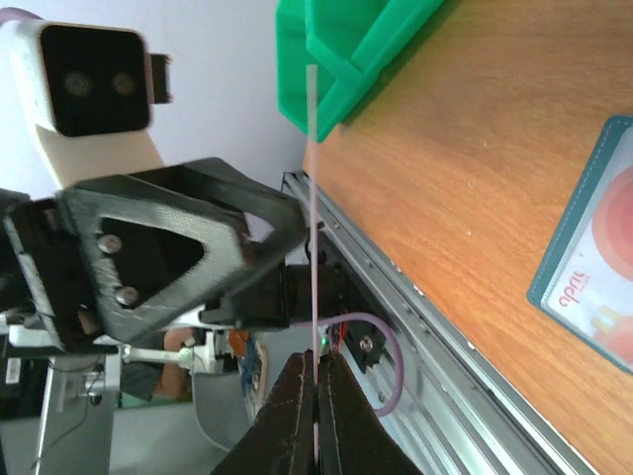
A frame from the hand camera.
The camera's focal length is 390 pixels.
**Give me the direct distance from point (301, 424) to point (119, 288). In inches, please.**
Somewhere around 4.3 inches.

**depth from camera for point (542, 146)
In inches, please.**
About 8.6 inches.

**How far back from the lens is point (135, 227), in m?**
0.149 metres.

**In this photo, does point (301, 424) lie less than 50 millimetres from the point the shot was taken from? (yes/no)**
No.

